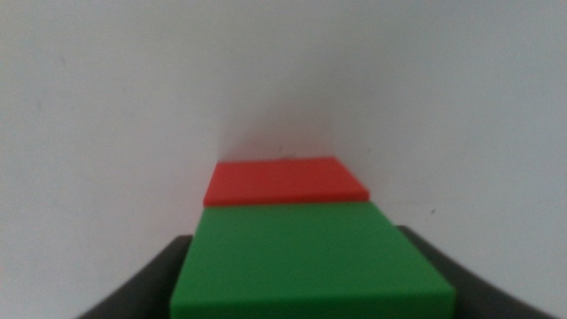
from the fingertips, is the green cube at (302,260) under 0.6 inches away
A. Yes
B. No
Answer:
B
